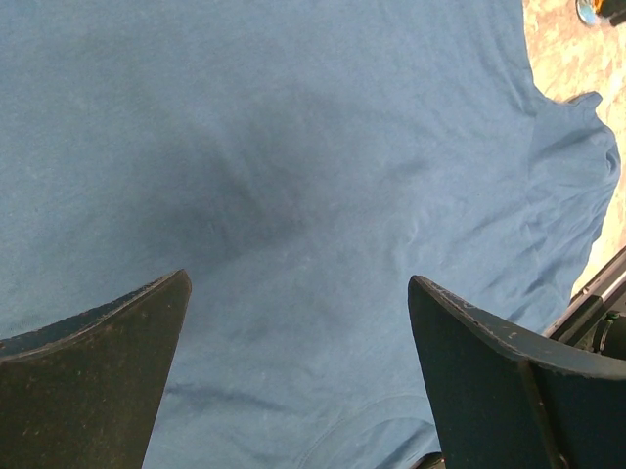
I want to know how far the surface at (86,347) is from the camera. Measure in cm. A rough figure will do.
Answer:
8
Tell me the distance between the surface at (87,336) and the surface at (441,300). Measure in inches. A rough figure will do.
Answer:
4
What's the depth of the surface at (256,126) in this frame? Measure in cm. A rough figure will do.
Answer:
22
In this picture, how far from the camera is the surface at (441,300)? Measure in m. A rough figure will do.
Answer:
0.12
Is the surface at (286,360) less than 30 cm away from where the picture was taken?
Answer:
Yes
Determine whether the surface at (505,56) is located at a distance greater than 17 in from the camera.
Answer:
No
